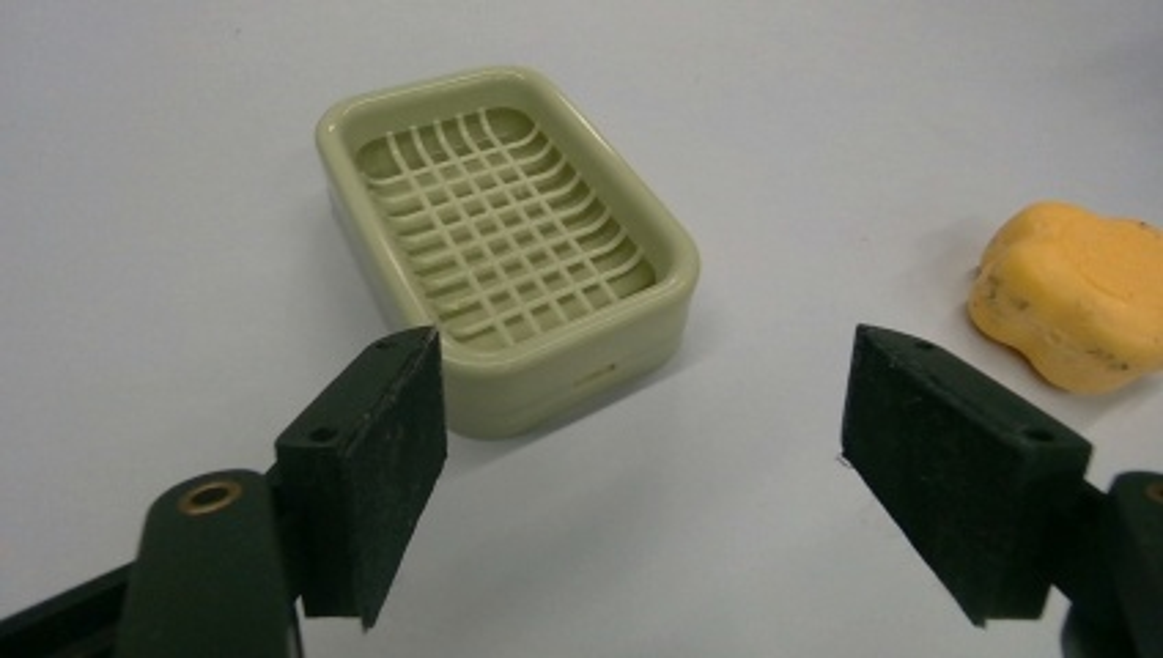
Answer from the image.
To reach the pale green soap dish located at (522, 248), does the yellow soap need to go left or right, judging by the image? Format: JSON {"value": "left"}
Given a maximum jaw aperture of 50 mm, is the pale green soap dish located at (522, 248) narrow enough to be grasped between the jaws? Format: JSON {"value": false}
